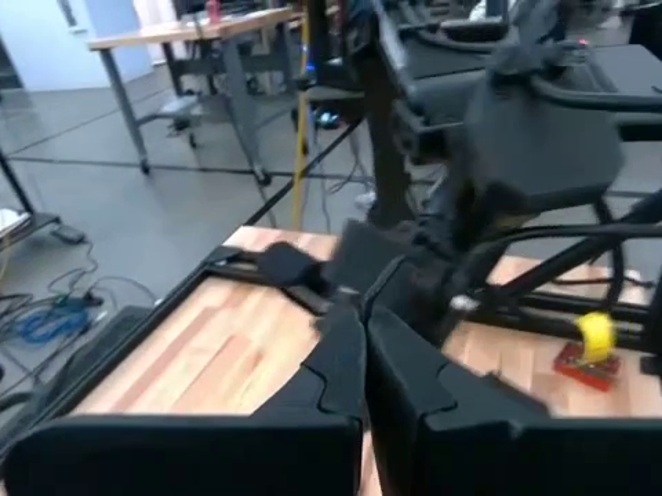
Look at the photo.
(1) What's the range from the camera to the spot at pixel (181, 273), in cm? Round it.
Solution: 221 cm
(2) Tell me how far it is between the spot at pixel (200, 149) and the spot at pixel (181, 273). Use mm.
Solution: 1805 mm
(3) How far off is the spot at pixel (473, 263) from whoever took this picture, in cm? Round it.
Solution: 24 cm
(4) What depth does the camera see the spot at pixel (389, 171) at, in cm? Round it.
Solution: 59 cm
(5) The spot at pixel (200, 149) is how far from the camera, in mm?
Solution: 3705 mm
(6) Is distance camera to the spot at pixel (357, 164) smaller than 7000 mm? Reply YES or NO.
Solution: YES
